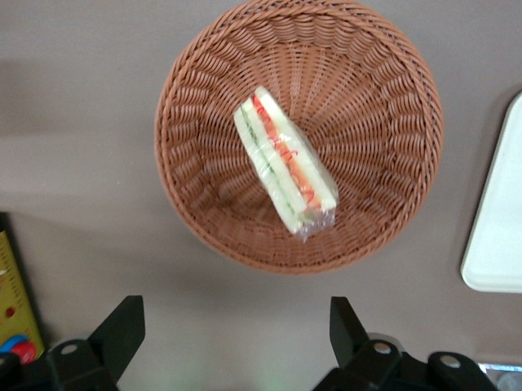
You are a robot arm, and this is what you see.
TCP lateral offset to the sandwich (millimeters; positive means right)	+33
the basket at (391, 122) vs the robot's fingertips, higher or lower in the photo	higher
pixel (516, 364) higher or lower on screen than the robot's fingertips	lower
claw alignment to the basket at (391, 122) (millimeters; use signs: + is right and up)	+154, +105
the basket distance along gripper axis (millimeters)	200
